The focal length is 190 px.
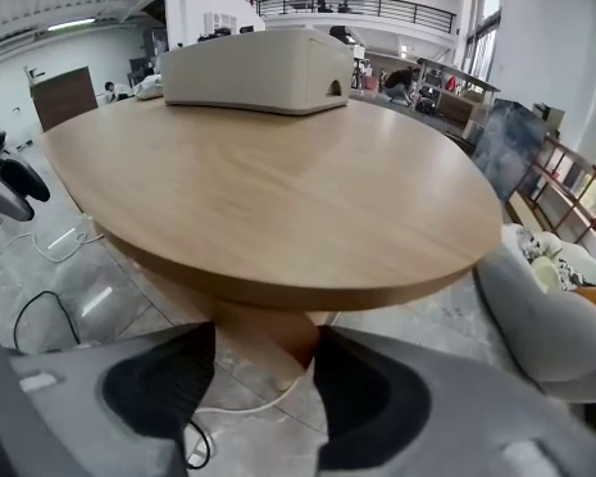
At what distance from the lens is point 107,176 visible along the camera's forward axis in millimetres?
74

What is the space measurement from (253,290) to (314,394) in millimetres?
467

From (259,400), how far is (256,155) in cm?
47.6

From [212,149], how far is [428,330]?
27.65 inches

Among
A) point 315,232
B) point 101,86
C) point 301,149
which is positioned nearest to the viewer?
point 315,232

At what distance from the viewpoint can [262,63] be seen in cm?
15.1

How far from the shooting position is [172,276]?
6.4 cm

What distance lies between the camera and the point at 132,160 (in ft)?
0.286

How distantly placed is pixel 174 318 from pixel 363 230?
0.547 meters

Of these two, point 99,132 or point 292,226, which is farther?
point 99,132

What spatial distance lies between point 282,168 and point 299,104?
0.129 meters

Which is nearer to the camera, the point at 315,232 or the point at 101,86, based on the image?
the point at 315,232

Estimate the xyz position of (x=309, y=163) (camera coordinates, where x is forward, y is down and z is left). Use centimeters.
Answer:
(10.1, -4.0, -0.7)

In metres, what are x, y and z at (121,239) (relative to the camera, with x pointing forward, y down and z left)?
(0.049, 0.001, 0.059)

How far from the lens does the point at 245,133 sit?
0.420 ft

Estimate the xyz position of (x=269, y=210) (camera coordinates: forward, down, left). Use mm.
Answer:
(69, -10, 10)

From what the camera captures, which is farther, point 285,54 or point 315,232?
point 285,54

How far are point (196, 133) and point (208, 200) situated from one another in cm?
9.6

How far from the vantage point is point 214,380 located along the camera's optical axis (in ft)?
1.181

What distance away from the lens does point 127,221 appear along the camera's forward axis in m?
0.055

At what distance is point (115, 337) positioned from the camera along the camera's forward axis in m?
0.346

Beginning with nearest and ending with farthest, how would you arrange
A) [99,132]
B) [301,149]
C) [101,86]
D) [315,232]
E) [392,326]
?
1. [315,232]
2. [301,149]
3. [99,132]
4. [392,326]
5. [101,86]

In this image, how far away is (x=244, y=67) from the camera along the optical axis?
0.159 metres
